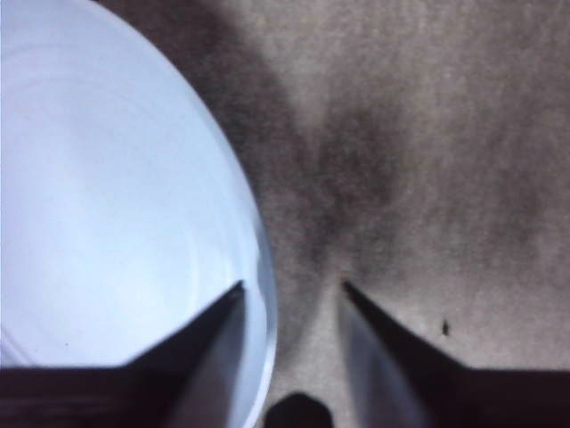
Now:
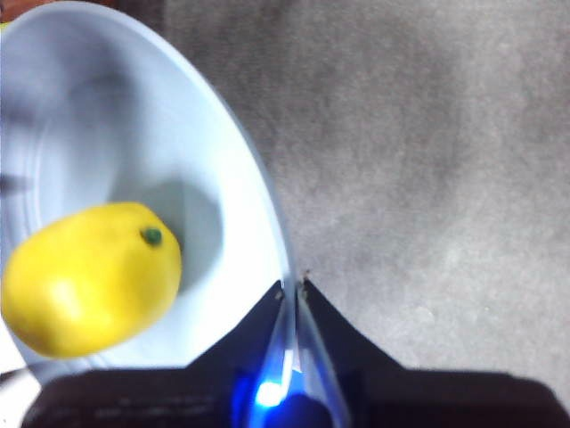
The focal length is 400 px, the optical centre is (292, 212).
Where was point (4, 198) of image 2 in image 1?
out of view
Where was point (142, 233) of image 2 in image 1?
out of view
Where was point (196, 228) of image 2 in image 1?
out of view
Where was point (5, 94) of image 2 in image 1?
out of view
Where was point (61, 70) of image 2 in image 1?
out of view
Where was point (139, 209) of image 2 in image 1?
out of view
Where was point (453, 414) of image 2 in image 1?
on the gripper
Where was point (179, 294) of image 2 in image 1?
out of view
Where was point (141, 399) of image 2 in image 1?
on the gripper
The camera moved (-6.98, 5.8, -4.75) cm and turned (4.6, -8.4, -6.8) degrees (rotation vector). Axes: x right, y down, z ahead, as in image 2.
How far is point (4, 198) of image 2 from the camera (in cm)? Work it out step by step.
In image 1: out of view, so can't triangulate
Estimated depth ≈ 19.3 cm
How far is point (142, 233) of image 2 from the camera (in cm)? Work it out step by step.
In image 1: out of view, so can't triangulate
Estimated depth ≈ 16.6 cm
